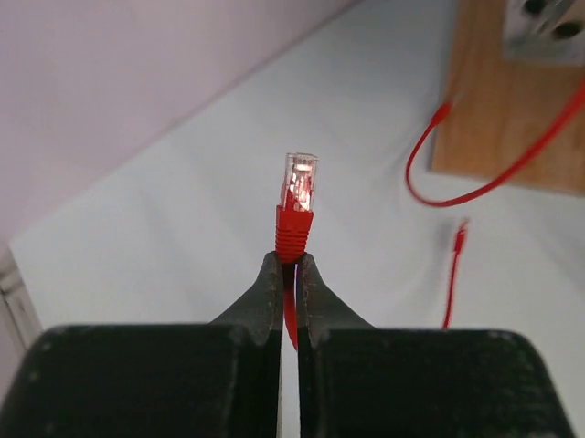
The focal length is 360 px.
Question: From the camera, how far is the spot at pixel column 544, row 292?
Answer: about 15.8 inches

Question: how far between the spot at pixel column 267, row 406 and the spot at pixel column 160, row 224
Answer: about 18.1 inches

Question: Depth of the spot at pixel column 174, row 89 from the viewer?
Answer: about 18.4 inches

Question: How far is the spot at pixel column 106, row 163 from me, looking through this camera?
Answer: about 19.7 inches

